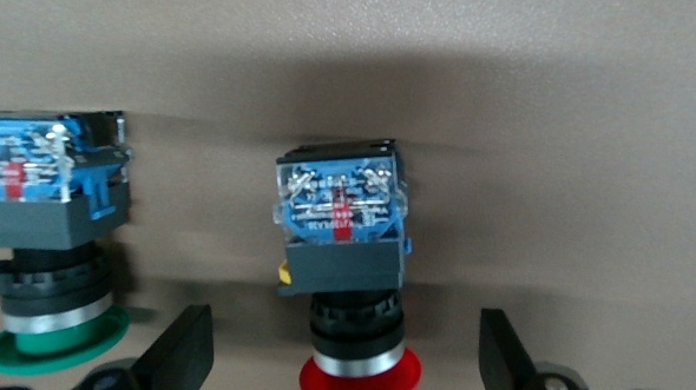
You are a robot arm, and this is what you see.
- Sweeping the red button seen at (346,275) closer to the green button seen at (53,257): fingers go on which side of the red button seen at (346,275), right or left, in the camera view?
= right
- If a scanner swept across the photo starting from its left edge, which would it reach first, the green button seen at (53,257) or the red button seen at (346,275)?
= the green button
